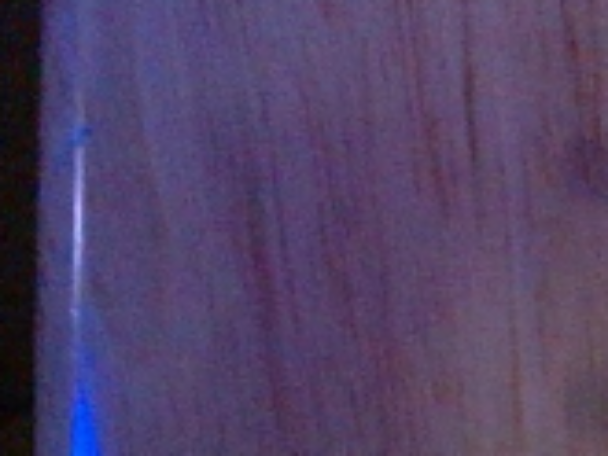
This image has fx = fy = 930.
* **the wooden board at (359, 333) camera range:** 7 centimeters
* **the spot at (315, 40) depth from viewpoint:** 7 centimeters
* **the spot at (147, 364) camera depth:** 7 centimeters
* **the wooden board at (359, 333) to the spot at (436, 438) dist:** 1 centimeter
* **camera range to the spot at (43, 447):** 7 centimeters
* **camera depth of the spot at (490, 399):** 7 centimeters
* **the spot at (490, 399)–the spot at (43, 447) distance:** 3 centimeters
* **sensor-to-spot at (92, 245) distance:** 7 centimeters
